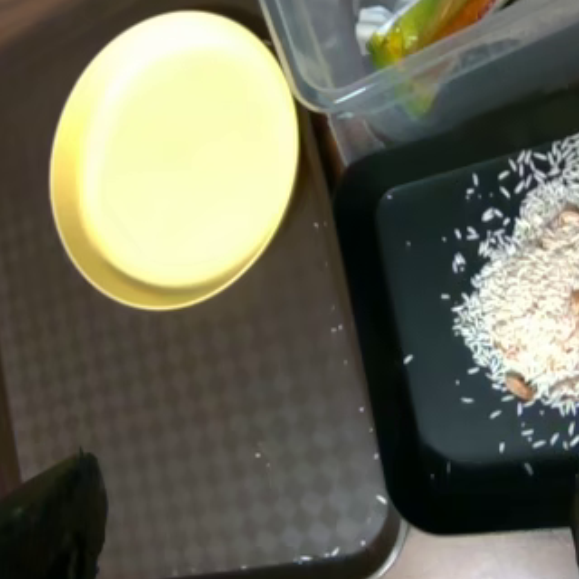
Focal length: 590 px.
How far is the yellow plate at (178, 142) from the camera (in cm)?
37.0
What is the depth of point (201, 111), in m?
0.371
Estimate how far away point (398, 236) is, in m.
0.323
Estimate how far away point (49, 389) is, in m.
0.414
